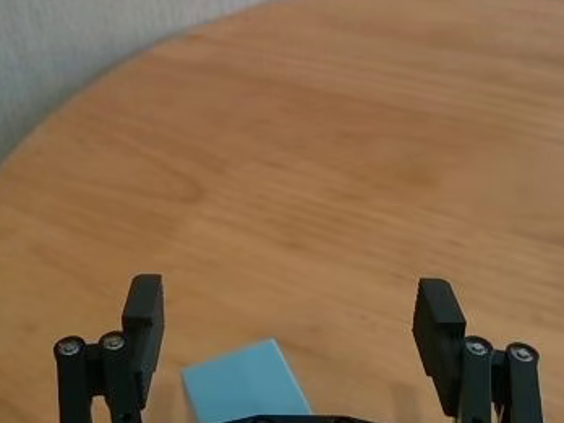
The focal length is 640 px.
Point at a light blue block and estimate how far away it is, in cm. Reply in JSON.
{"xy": [245, 383], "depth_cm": 18.1}
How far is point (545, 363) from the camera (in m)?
0.22
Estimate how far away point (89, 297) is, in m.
0.25
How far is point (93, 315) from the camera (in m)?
0.24
